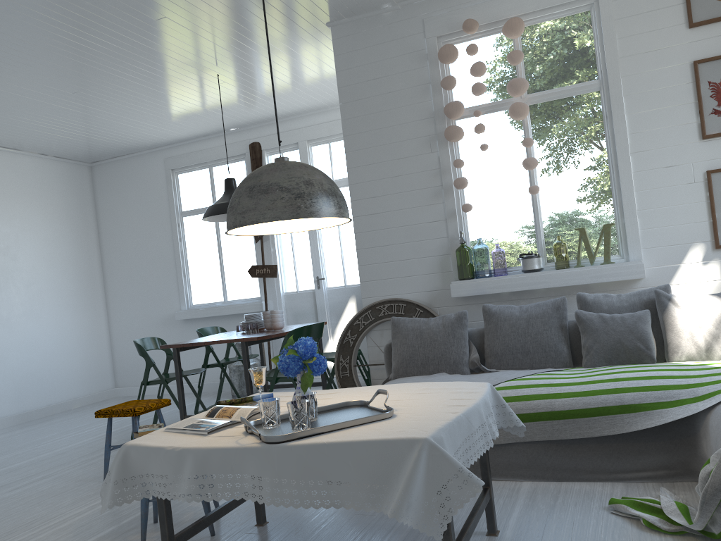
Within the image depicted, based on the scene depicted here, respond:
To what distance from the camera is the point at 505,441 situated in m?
3.76

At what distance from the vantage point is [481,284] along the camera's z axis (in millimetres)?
5094

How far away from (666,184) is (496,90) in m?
1.54

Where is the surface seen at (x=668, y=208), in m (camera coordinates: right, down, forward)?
(2.33, -0.56, 4.72)

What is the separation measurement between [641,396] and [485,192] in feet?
7.52

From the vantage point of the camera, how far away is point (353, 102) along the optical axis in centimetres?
562

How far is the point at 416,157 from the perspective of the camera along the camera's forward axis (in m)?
5.43

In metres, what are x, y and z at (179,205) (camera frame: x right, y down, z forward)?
(-2.69, -1.13, 9.26)

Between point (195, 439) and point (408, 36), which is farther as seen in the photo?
point (408, 36)

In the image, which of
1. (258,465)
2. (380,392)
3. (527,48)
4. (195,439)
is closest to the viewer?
(258,465)

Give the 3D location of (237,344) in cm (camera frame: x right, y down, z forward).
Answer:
(-162, 82, 825)

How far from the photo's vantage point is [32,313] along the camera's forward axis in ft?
28.0

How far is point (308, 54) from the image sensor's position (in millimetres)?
6342

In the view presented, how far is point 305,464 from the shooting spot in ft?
7.65

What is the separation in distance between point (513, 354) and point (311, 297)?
433cm

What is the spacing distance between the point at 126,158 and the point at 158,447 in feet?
26.0

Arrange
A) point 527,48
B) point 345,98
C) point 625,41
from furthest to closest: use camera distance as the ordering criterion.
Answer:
point 345,98 > point 527,48 > point 625,41

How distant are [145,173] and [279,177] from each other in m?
7.38

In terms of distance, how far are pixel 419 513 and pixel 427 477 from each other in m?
0.13

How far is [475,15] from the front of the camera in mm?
5189

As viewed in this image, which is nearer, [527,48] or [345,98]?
[527,48]

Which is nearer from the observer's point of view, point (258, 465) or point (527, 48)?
point (258, 465)

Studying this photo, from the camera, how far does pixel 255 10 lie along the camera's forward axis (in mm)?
5248
